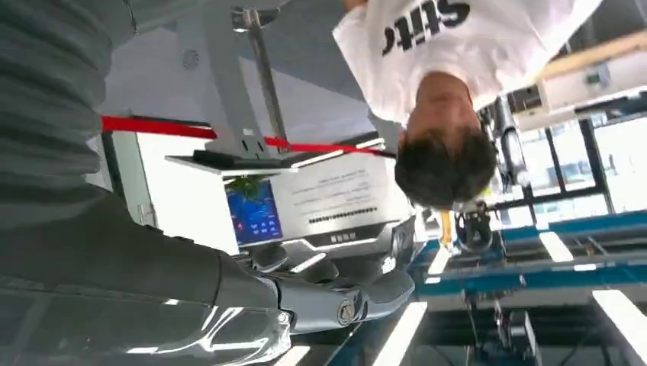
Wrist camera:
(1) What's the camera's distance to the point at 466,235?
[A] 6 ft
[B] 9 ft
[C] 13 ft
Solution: [A]
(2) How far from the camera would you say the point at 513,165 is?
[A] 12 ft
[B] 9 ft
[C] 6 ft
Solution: [C]
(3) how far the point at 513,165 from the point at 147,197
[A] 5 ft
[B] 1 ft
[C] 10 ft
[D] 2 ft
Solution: [C]
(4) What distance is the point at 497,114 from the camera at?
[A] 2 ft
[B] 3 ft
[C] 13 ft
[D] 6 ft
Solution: [D]
